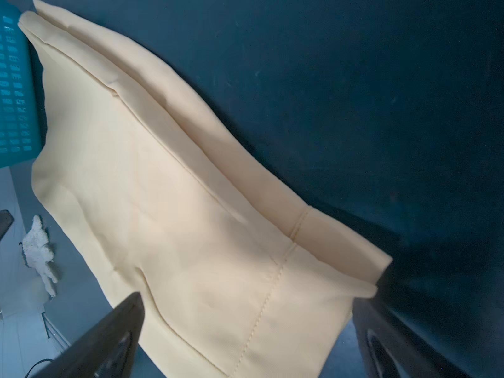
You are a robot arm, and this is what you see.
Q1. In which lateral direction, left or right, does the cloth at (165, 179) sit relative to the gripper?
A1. Left

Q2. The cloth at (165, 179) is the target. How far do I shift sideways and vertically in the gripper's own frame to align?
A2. Left 5.5 cm and up 2.2 cm

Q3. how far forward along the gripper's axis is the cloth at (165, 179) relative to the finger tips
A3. 7.3 cm

